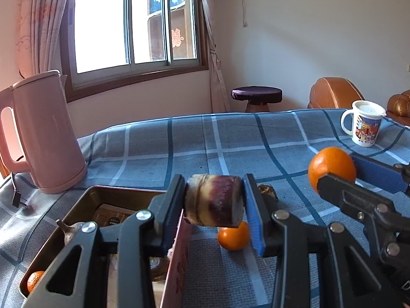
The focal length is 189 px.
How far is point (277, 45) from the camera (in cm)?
220.5
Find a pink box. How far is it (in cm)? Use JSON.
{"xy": [175, 270], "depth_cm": 12.8}
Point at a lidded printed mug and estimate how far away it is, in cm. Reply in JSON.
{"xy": [365, 122], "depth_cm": 34.4}
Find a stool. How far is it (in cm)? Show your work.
Position in the image: (257, 96)
Endpoints: (232, 99), (282, 99)
Size in the image = 282 - 232 = 50 px
True size ≈ 56.6 cm
Distance = focal length × true size / size in the image = 189 × 56.6 / 50 = 213.9 cm
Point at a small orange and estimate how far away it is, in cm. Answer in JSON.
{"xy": [234, 237], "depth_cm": 17.1}
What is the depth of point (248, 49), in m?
2.384
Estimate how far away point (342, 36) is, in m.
1.784
